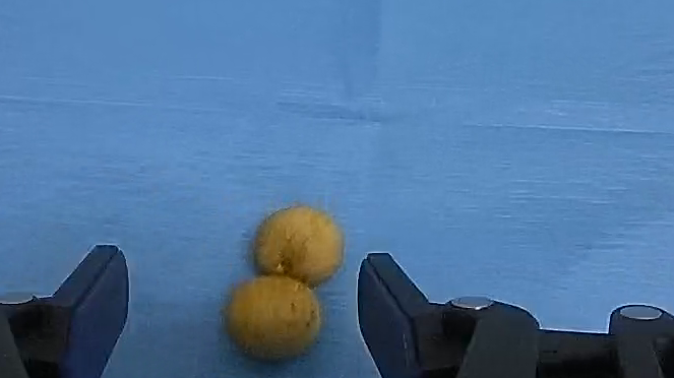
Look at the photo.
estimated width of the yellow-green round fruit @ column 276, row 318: 3 cm
